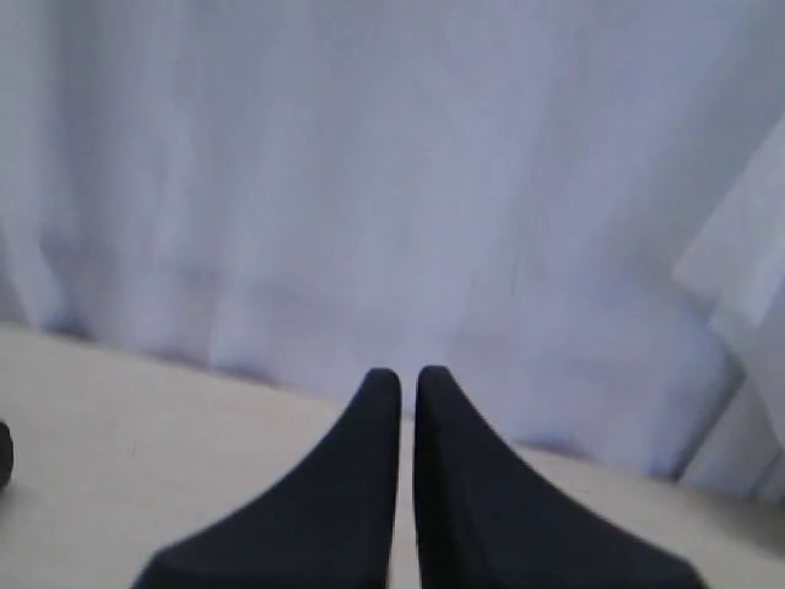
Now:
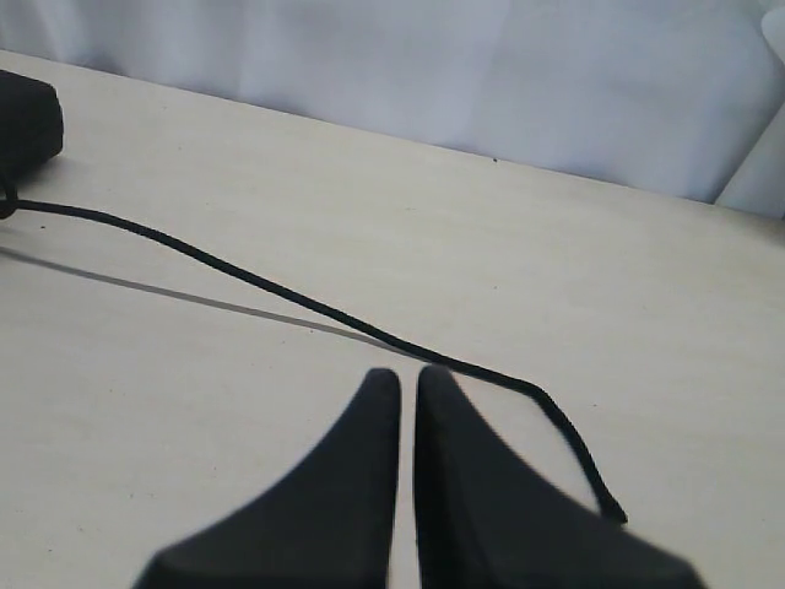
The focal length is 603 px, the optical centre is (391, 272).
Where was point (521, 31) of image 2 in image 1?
[481, 323]
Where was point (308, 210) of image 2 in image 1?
hidden
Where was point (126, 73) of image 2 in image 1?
[95, 336]
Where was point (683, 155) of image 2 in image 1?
[644, 434]
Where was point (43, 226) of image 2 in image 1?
out of view
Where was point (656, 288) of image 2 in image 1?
out of view
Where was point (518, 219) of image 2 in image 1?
hidden
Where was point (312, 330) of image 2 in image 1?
out of view
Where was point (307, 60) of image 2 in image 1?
[275, 333]
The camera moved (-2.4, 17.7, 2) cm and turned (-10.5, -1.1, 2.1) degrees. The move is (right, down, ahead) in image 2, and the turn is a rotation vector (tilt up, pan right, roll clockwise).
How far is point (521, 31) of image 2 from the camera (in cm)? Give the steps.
In image 1: (481, 323)
Lens distortion: small
Corrected for the turn = (481, 323) rotated by (10.5, 1.1, -2.1) degrees = (493, 209)
Disparity in y = 209 - 31 = 178 px
Pixels from centre = 209 - 272 = -63 px
Depth = (focal length * move down - pixels from centre * move ahead) / disparity = (603 * 17.7 - (-63) * 2) / 178 = (10673.1 - (-126)) / 178 = 10799.1 / 178 = 60.7 cm
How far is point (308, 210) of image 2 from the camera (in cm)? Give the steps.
In image 1: hidden, so can't triangulate
Depth ~ 53.3 cm
